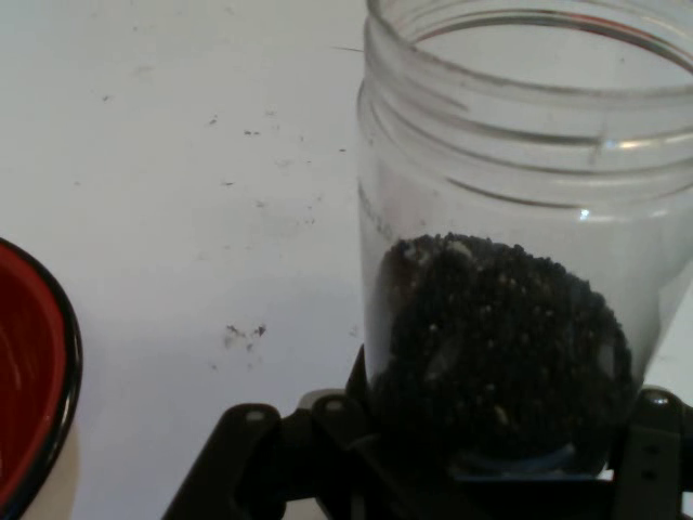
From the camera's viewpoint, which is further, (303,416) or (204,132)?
(204,132)

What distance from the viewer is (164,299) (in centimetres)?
28.9

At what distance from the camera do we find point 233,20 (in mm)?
486

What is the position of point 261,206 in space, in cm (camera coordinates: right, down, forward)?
(-4.4, -2.7, 33.7)

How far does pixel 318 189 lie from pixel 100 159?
0.394 ft

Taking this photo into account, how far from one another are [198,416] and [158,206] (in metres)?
0.128

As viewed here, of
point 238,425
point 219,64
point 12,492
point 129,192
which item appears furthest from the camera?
point 219,64

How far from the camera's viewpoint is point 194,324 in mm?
279

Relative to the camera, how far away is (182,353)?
26.8 cm

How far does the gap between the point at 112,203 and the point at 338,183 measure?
0.117m

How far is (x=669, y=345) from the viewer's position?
0.933 feet

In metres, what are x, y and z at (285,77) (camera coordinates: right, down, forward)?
(-0.041, -0.120, 0.431)

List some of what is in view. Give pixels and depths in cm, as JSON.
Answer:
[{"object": "bowl", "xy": [31, 378], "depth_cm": 21.5}]

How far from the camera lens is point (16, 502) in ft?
0.528

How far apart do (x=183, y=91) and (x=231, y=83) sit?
3.0cm

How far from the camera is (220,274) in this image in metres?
0.301

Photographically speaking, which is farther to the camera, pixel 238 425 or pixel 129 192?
pixel 129 192

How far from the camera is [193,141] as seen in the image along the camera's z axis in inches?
14.76
